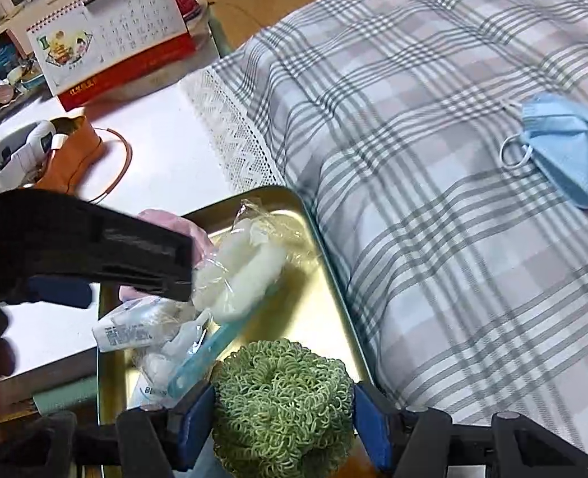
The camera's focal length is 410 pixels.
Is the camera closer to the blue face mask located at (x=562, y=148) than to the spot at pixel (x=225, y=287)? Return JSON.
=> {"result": true}
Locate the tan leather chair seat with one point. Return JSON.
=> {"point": null}
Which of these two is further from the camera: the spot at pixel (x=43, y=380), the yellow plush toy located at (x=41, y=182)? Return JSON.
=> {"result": null}
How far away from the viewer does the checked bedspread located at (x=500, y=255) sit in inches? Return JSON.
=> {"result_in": 9.2}
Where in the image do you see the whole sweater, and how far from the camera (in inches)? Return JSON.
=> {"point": null, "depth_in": null}
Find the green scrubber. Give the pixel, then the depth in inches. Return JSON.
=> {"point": [282, 418], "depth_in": 4.4}
